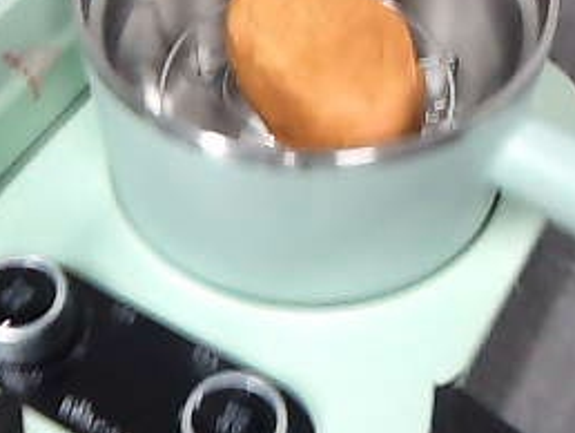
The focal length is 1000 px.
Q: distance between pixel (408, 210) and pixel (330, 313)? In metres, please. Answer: about 0.058 m
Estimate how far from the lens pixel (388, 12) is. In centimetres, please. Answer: about 32.4 cm
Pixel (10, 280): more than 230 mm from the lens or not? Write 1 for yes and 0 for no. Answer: 1
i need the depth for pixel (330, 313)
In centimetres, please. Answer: about 35.4 cm
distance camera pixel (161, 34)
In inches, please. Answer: about 14.3 in
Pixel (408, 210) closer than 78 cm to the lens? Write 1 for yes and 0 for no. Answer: 1
